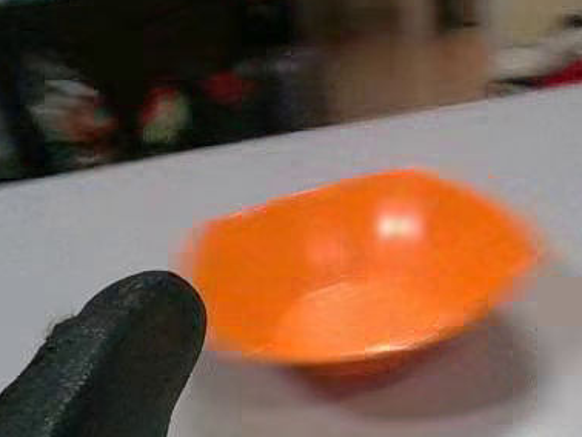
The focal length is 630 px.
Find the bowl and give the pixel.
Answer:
[364, 262]

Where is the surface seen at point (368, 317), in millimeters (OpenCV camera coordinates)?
(46, 59, 363)

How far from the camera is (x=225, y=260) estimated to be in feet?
1.242

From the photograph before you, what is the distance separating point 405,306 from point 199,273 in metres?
0.120

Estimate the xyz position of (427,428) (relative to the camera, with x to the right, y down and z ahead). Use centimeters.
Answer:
(6.3, 9.8, 28.3)

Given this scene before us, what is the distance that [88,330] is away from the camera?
0.076m

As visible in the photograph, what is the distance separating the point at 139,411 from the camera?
0.079m

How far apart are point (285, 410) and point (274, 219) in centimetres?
13.2

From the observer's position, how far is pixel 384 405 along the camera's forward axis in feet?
0.990

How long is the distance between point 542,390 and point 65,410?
274 millimetres

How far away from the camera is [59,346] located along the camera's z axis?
2.89 inches

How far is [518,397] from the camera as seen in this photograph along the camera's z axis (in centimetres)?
28.8

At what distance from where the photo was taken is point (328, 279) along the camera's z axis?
0.395 metres

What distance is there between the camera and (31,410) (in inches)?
2.53
